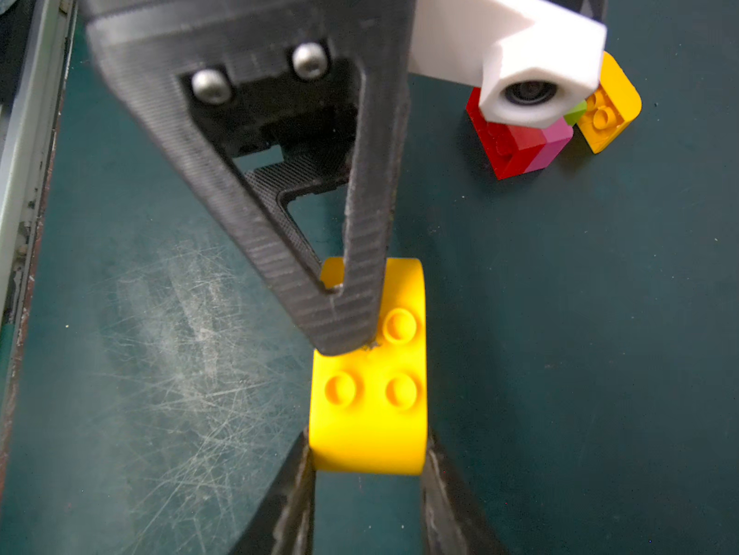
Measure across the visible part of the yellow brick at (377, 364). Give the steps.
True size ≈ 3.2 cm
Edges: (313, 362), (425, 367)
Size in the image = √((425 − 313)² + (367 − 362)²) = 112 px
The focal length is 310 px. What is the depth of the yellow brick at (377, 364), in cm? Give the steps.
Distance = focal length × true size / size in the image = 310 × 3.2 / 112 = 8.9 cm
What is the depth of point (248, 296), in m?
0.20
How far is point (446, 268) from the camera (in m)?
0.21
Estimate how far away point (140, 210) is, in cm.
21.4
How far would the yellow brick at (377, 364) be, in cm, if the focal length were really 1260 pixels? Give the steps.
Distance = focal length × true size / size in the image = 1260 × 3.2 / 112 = 36.0 cm
